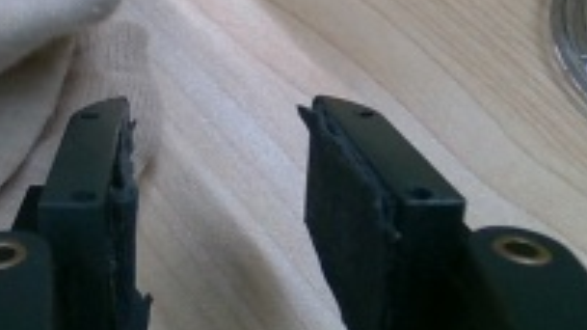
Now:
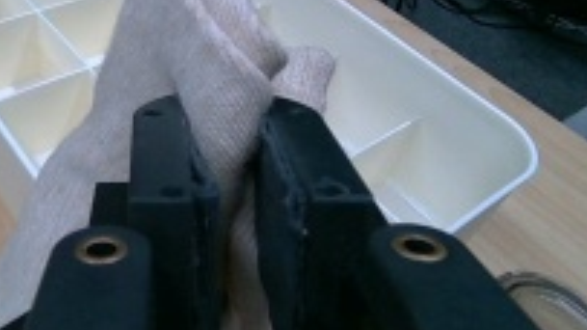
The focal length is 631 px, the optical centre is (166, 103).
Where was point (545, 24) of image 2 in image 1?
out of view
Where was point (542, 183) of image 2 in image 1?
out of view
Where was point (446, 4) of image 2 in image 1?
out of view
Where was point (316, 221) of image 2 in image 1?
on the gripper
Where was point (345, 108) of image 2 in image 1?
out of view
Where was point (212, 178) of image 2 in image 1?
on the gripper
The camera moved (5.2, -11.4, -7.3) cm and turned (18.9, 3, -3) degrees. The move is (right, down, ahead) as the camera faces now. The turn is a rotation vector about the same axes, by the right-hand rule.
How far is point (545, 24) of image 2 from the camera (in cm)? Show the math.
In image 1: out of view, so can't triangulate
Depth by eye ≈ 211.0 cm
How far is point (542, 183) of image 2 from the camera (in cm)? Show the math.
In image 1: out of view, so can't triangulate
Depth by eye ≈ 37.2 cm
